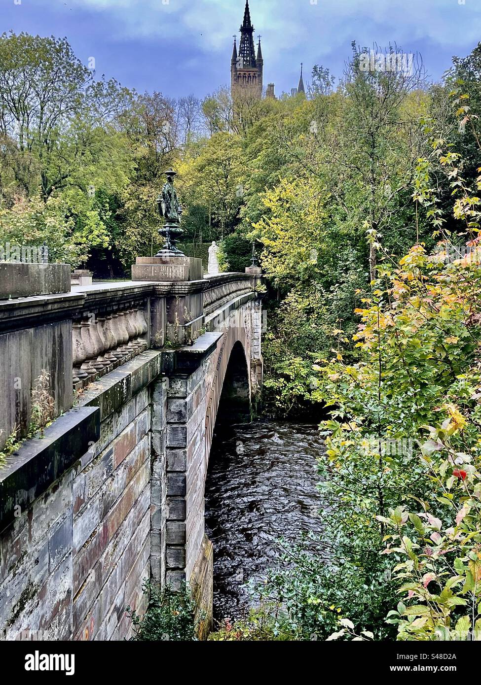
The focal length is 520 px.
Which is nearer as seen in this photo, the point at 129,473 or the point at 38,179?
the point at 129,473

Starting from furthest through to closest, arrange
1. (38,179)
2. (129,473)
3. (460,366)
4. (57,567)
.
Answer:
(38,179) > (460,366) > (129,473) > (57,567)

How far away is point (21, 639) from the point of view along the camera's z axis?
7.75 ft

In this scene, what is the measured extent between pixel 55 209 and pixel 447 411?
820 inches

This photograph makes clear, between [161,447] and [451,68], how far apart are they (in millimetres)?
6014

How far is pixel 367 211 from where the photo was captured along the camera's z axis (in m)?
19.9

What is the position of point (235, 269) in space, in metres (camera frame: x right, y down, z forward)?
(-0.35, -4.69, 33.47)

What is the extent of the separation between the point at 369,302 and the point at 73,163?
23.5 m

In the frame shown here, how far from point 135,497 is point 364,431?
10.1ft

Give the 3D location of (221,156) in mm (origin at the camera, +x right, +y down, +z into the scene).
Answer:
(-1256, -12123, 34094)

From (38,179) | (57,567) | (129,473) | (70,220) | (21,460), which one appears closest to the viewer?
(21,460)

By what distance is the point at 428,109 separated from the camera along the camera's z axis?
20141 mm

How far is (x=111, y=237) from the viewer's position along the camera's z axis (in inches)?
1348

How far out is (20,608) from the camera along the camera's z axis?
235 centimetres

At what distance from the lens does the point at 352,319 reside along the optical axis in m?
21.4

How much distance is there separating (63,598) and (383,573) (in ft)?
10.3

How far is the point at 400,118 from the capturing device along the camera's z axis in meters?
20.2

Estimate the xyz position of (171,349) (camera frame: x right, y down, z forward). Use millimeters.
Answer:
(-780, 81, 5902)

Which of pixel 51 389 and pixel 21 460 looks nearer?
pixel 21 460

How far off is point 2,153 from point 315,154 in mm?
14487

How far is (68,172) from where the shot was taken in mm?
26750

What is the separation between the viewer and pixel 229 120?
45781 millimetres

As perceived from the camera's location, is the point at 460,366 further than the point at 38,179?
No
